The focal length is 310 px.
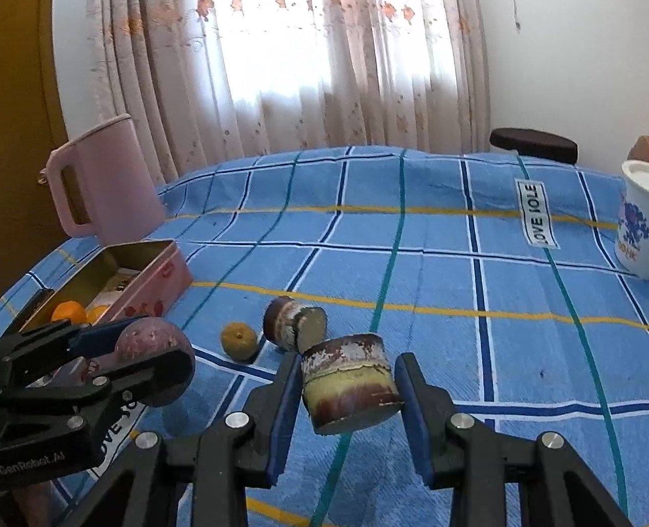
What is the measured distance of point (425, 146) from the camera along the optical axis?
1731mm

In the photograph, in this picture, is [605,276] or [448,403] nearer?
[448,403]

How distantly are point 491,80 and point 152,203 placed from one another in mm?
2463

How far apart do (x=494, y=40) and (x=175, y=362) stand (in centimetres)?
267.0

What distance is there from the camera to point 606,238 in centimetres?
23.7

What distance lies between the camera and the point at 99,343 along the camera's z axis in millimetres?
144

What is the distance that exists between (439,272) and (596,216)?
22.1cm

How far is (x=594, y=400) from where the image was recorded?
0.368 feet

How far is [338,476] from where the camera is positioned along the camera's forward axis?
4.88 inches

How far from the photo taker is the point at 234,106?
1037mm

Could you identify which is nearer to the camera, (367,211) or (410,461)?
(410,461)

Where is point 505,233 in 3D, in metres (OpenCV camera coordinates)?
(0.183, -0.032, 0.277)

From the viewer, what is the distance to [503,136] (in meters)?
1.571

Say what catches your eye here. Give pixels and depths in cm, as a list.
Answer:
- pink jug (100,175): 39.4 cm
- dark stool (533,146): 144.8 cm
- small yellow-brown fruit (239,341): 19.5 cm
- short brown-and-yellow fruit chunk (351,387): 9.1 cm

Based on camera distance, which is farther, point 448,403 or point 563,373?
point 563,373

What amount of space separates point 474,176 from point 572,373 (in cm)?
24.8

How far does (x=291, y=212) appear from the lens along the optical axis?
396 millimetres

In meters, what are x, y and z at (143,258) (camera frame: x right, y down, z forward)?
(-0.215, -0.009, 0.322)
